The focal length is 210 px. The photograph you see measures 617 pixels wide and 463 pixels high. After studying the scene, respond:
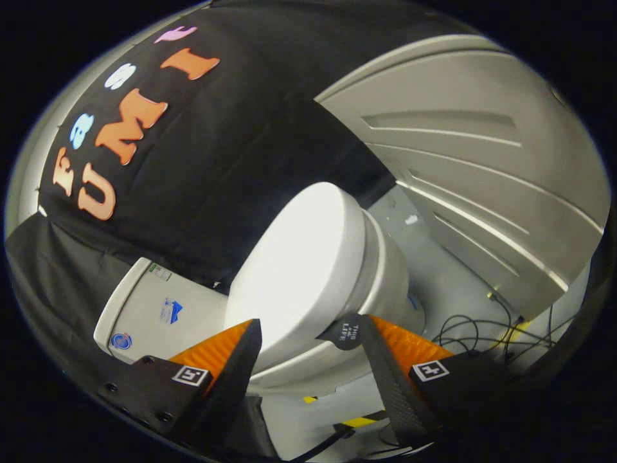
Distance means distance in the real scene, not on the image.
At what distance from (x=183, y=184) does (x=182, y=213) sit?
0.672 ft

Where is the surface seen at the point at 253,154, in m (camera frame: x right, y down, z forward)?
(-0.267, -0.433, 0.919)

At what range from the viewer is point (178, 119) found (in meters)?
0.698

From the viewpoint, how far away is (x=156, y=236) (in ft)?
3.424

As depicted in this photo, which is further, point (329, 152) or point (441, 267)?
point (329, 152)

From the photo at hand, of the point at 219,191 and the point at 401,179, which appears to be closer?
the point at 401,179

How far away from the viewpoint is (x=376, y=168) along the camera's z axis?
43.29 inches

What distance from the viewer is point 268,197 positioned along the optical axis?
1.085 meters

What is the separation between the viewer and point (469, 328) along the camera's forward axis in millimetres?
324

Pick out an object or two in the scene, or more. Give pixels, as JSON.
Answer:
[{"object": "bowl", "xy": [387, 283]}, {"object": "toilet lid", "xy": [294, 270]}]

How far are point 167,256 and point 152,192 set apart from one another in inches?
20.84

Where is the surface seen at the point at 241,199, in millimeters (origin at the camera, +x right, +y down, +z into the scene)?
(-354, -195, 1055)

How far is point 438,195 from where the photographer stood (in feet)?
1.010

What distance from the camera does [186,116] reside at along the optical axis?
0.698 metres

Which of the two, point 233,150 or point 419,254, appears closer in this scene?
point 419,254

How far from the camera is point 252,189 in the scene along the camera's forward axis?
1.034 meters

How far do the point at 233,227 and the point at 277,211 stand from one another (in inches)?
10.96

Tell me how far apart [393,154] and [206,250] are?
1242 mm
